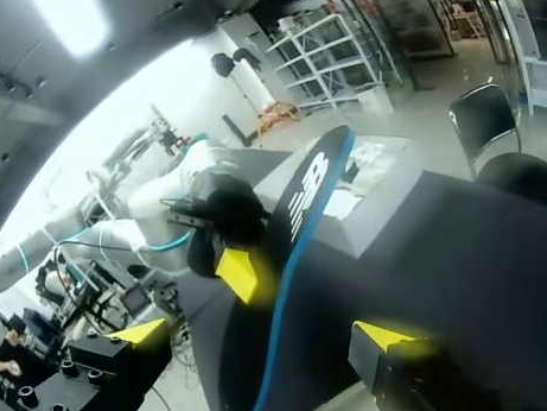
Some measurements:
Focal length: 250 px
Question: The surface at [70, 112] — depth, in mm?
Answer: 3160 mm.

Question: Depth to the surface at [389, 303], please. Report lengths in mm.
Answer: 349 mm.

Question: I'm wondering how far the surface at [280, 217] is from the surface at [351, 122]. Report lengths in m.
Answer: 3.389 m.

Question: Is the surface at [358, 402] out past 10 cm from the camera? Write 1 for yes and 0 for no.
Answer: 1

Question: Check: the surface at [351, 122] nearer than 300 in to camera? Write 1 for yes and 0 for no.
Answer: 1

